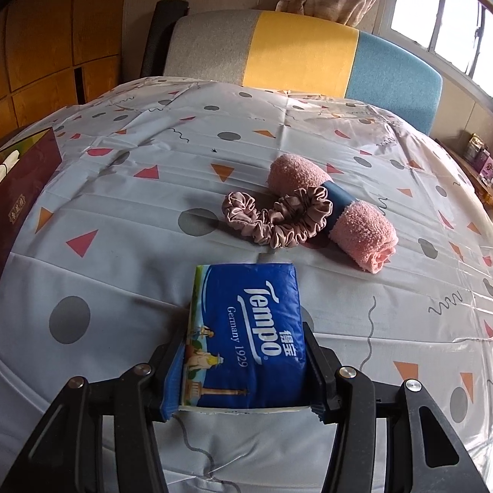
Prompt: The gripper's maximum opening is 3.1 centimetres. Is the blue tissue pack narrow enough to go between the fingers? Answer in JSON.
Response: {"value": false}

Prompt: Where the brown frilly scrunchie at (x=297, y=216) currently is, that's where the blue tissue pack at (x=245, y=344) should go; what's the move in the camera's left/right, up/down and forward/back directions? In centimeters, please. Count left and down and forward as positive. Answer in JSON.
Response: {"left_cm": -3.9, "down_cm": -6.8, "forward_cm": 7.4}

